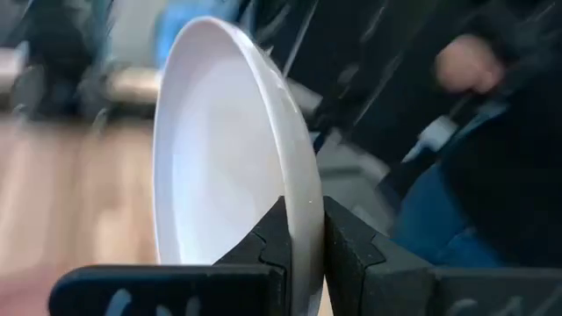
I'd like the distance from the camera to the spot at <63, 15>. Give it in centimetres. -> 39.8 centimeters
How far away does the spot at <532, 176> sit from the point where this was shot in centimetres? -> 54.7 centimeters
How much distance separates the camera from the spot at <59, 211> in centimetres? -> 37.4 centimeters
